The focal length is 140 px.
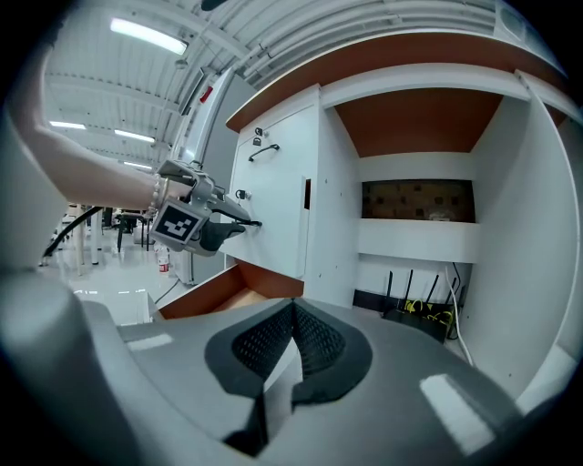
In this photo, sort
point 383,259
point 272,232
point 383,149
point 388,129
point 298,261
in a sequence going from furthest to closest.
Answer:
point 383,259 → point 383,149 → point 388,129 → point 272,232 → point 298,261

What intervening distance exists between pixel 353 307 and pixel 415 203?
0.58 metres

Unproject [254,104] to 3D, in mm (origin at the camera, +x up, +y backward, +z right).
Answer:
(368, -310, -113)

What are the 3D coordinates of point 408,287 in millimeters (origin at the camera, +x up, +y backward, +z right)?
(-246, -467, 496)

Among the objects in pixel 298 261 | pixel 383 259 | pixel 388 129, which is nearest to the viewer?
pixel 298 261

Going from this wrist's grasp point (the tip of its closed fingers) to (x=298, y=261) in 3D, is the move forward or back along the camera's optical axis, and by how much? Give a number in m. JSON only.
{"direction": "forward", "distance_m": 0.139}

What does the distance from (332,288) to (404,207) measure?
1.800ft

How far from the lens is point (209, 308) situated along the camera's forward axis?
349mm

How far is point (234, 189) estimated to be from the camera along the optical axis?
16.00 inches

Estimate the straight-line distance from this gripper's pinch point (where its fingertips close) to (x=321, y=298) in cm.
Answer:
19.8

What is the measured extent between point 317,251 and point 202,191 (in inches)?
8.47

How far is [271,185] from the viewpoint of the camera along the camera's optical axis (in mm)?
300

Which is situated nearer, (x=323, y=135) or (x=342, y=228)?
(x=323, y=135)

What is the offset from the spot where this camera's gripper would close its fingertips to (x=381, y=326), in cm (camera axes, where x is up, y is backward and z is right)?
(0.0, 4.7, 5.6)

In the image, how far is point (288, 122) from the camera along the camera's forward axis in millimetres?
284

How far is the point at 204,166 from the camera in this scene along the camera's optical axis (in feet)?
2.04

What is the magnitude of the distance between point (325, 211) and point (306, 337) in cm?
22.0

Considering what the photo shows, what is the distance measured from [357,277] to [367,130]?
23.86 inches

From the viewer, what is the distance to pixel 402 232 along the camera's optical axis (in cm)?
44.9

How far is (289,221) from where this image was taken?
0.26m

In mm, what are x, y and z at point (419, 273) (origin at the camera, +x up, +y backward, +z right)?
(-183, -448, 532)

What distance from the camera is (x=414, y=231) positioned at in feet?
1.38

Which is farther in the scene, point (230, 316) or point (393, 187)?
point (393, 187)

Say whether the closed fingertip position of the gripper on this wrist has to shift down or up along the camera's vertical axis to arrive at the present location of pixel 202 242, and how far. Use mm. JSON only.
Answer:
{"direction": "up", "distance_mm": 33}

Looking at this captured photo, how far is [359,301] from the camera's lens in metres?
0.59

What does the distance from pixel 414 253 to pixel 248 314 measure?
592 millimetres

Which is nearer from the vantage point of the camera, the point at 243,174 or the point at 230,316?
the point at 230,316
